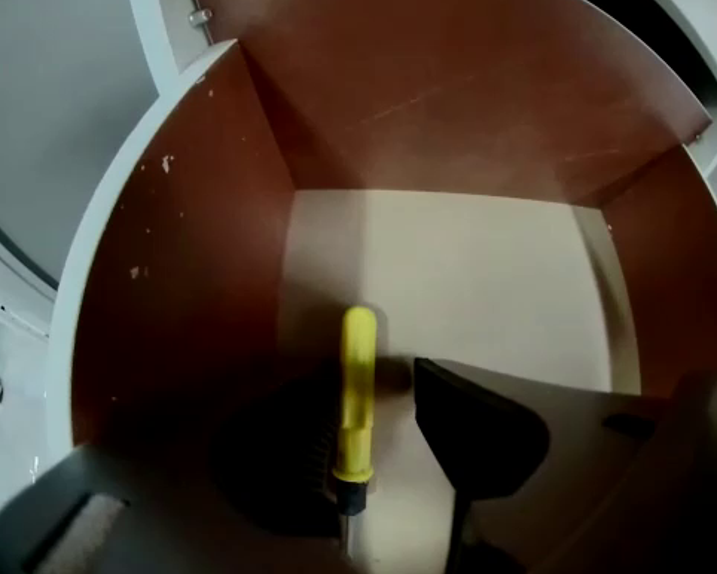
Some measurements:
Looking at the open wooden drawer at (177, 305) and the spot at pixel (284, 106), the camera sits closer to the open wooden drawer at (177, 305).
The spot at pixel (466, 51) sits 5 centimeters from the camera.
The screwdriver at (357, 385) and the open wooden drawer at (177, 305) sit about 9 centimeters from each other.
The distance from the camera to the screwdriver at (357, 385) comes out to 11 centimeters.
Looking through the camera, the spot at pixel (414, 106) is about 8 centimeters away.
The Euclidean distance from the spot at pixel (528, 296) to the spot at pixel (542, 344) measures 3 centimeters.
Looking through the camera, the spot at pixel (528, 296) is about 13 centimeters away.
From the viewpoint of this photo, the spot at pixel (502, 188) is 13 centimeters away.
